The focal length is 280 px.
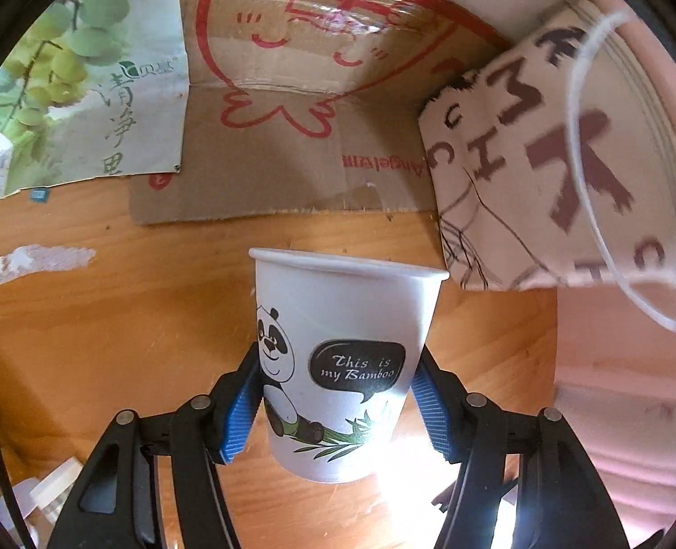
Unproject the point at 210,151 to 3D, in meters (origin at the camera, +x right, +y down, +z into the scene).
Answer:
(-0.069, -0.067, 0.127)

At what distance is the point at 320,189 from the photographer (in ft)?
0.49

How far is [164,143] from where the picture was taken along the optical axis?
116mm

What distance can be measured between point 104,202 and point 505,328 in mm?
306

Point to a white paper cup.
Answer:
(344, 335)

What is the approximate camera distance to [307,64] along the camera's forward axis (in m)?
0.12

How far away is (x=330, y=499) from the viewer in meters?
0.14

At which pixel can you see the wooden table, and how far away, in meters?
(111,335), 0.107 meters

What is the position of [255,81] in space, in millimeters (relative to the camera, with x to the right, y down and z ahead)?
(-47, -111, 125)

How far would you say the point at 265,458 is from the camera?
0.13 metres

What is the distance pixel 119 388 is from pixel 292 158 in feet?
0.54

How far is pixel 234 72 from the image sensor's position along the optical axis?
11.2cm

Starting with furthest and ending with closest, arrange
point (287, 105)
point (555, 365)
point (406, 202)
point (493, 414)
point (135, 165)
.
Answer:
point (555, 365) > point (406, 202) > point (287, 105) > point (135, 165) > point (493, 414)

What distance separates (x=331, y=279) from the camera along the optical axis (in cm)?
6.6

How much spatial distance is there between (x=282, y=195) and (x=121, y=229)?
92 millimetres

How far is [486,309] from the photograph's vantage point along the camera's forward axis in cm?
19.8

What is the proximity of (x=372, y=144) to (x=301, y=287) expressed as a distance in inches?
5.17

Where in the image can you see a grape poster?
[79,89]

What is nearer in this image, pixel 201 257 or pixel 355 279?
pixel 355 279
